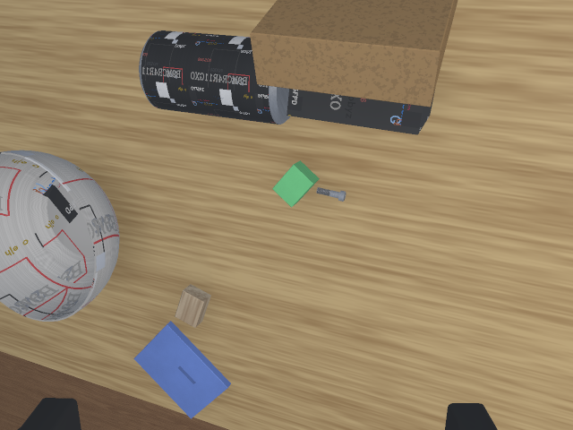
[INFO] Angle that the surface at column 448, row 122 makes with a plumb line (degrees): 90
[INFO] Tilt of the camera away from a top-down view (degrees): 26
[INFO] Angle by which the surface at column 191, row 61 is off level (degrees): 20
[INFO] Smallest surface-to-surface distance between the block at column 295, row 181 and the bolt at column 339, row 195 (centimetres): 0.4
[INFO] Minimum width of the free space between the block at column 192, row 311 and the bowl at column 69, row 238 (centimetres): 7.3
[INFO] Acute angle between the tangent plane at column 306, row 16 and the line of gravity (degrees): 30
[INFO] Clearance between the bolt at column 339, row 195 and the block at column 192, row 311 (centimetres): 17.0
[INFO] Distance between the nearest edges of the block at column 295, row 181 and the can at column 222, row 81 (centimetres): 3.7
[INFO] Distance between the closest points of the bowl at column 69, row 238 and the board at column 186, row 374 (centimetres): 8.2
